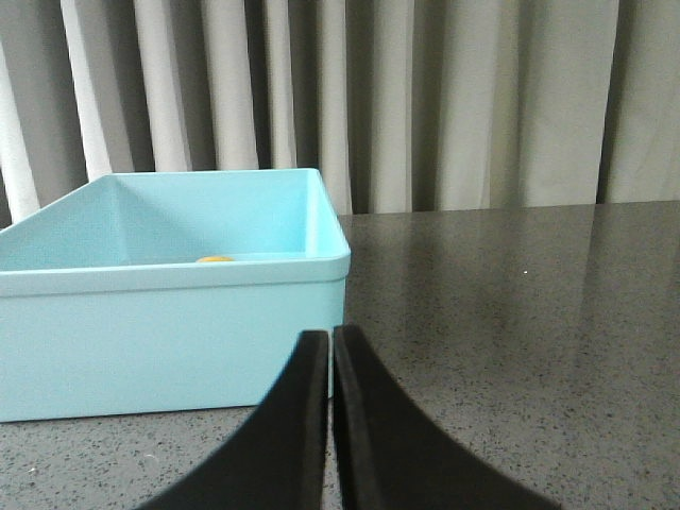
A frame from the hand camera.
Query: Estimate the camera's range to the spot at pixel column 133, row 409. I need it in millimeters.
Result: ~320 mm
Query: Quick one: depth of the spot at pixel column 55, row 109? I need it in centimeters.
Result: ~71.7 cm
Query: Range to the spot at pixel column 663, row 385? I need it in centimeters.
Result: ~35.2 cm
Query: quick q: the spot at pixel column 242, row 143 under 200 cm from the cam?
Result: yes
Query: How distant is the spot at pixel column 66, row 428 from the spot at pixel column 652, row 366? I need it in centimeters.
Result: ~39.3 cm
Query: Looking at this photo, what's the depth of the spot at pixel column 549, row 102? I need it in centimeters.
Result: ~76.8 cm
